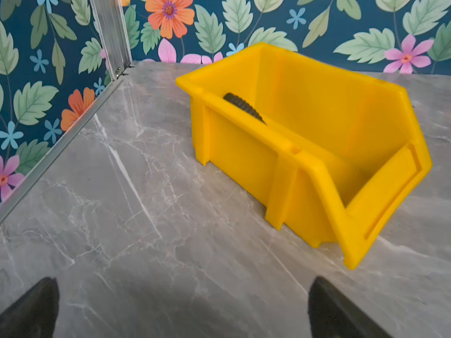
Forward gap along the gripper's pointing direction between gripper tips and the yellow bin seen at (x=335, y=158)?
16.2 cm

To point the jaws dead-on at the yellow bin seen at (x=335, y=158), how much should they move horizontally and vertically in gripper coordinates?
right by 15.2 cm; down by 4.0 cm

